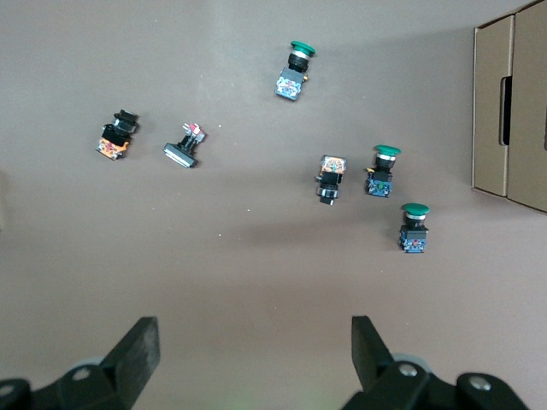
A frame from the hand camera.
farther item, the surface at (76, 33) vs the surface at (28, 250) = surface at (28, 250)
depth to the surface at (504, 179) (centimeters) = 45.1
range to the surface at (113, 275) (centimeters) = 59.9
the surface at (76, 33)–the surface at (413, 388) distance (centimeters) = 61.4
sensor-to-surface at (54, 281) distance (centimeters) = 60.5
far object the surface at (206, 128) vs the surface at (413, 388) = surface at (206, 128)
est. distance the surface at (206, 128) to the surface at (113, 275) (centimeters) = 31.9
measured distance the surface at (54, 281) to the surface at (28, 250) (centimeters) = 7.1
